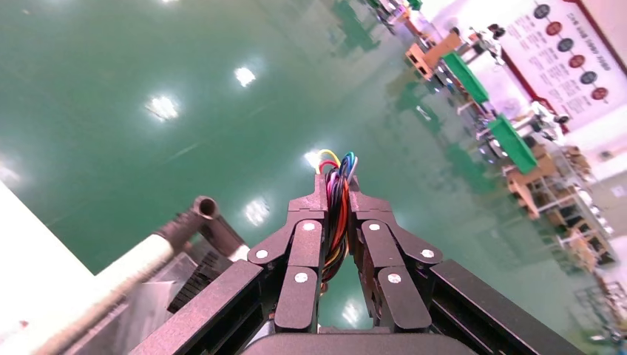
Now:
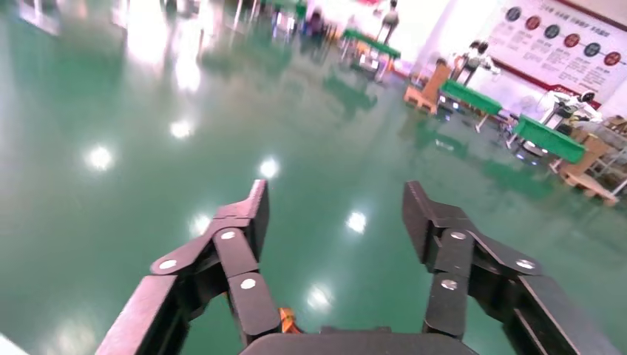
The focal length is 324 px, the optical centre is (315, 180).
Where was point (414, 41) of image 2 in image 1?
out of view
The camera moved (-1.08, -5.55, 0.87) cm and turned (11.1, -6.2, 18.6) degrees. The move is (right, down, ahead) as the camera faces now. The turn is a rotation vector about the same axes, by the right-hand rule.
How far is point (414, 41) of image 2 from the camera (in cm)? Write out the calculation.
In image 1: out of view, so can't triangulate
Estimated depth ~ 599.9 cm
